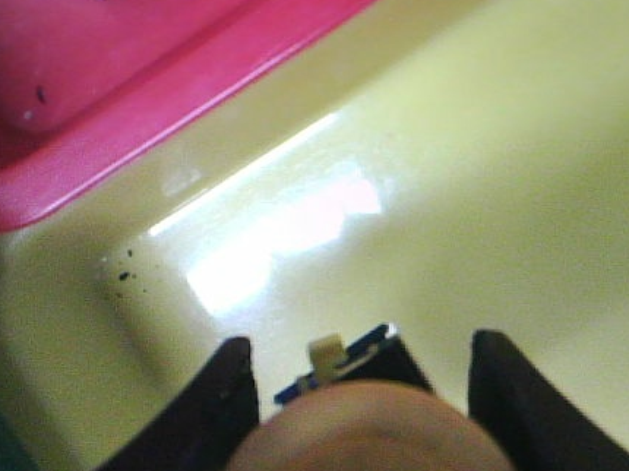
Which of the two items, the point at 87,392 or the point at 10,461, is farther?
the point at 87,392

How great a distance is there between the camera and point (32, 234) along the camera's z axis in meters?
0.18

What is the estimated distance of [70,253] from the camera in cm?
19.4

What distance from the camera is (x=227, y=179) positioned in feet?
0.65

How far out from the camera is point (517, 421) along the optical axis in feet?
0.28

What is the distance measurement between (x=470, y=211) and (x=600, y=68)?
50 mm

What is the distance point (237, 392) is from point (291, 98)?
0.325 feet

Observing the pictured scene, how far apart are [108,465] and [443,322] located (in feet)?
0.42

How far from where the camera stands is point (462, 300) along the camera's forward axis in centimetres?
19.4

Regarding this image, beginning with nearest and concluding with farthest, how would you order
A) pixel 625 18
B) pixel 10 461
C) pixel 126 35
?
pixel 10 461 < pixel 625 18 < pixel 126 35

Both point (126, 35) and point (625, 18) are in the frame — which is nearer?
point (625, 18)

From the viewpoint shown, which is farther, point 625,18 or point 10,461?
point 625,18

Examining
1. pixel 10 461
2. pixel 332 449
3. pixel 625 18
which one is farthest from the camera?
pixel 625 18

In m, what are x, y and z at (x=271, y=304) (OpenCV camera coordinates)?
(-0.012, 0.019, 0.204)

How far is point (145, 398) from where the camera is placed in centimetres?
20.1

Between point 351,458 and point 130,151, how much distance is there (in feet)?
0.35

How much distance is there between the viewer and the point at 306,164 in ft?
0.65

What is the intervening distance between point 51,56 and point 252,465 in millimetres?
153

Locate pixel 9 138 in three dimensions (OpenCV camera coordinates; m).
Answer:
(-0.081, -0.026, 0.199)

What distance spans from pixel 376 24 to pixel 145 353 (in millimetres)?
110

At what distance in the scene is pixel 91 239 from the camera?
19.5 cm

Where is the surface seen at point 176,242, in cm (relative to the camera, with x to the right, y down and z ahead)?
(-3.8, 0.2, 20.4)

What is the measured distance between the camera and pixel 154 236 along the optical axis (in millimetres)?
204
